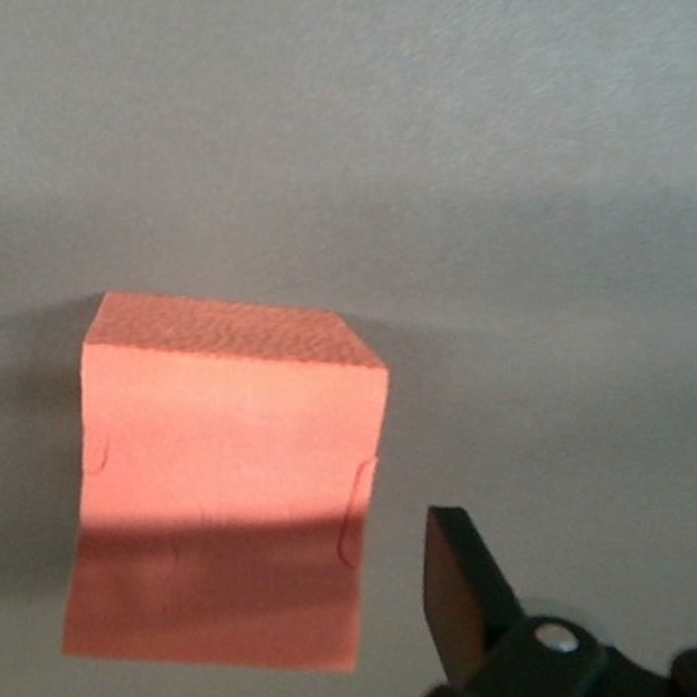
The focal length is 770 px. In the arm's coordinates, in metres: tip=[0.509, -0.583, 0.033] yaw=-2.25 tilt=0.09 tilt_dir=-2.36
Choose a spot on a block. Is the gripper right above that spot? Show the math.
Block: at (226, 478)
Spot straight below the gripper: (198, 549)
Error right in the picture ≈ 0.005 m
Error up in the picture ≈ 0.024 m
Picture right, in the arm's axes = (cos(yaw), sin(yaw)) = (cos(-2.25), sin(-2.25)) = (-0.628, -0.778)
Picture up, in the arm's axes = (-sin(yaw), cos(yaw)) = (0.778, -0.628)
Move = error right · picture right + error up · picture up = 0.005 · (-0.628, -0.778) + 0.024 · (0.778, -0.628) = (0.016, -0.019) m
Goal = tip + move = (0.509, -0.583) + (0.016, -0.019) = (0.525, -0.602) m
Distance to move = √(0.016² + (-0.019)²) = 0.025 m
Lined up (within 0.02 m)? 0.025 ≥ 0.02, so no
